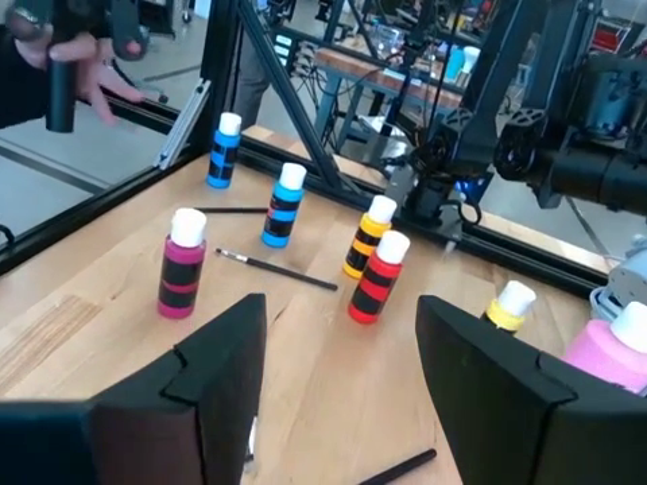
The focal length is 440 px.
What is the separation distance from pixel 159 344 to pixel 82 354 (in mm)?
58

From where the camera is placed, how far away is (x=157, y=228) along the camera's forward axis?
488 mm

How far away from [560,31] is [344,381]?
410mm

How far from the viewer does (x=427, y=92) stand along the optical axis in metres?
1.776

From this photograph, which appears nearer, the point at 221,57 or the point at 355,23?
the point at 221,57

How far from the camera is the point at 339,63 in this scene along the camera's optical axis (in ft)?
5.897

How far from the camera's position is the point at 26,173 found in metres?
1.919

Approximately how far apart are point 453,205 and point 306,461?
50.2 centimetres

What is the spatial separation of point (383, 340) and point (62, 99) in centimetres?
39.8

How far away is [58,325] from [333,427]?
23.6 cm

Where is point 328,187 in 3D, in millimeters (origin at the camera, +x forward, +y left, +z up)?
(676, -6, 84)

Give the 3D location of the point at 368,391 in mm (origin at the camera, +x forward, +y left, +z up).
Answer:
(385, -39, -130)

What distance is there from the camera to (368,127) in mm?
3263

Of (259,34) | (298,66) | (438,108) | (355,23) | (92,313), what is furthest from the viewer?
(355,23)

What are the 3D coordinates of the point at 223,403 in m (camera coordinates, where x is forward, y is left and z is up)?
(0.070, 0.016, -0.026)

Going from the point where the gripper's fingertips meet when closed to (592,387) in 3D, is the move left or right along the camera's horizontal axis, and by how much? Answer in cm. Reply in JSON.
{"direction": "right", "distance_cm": 3.3}

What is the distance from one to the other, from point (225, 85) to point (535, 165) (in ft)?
1.438

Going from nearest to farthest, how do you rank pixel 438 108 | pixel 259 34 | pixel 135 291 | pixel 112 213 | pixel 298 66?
pixel 135 291 < pixel 112 213 < pixel 259 34 < pixel 438 108 < pixel 298 66

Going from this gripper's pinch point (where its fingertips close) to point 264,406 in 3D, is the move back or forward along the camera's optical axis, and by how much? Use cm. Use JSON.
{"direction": "forward", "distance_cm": 23.3}

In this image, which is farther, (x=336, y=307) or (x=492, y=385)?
(x=336, y=307)

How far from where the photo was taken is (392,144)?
10.433 ft

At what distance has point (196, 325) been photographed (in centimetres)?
38.9

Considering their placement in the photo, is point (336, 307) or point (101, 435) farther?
point (336, 307)

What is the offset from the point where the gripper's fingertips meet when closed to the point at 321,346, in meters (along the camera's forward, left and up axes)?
(0.304, 0.008, -0.080)

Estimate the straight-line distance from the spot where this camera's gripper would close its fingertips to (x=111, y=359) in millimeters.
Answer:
292

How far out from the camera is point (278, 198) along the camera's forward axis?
497 millimetres

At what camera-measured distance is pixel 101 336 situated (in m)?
0.349
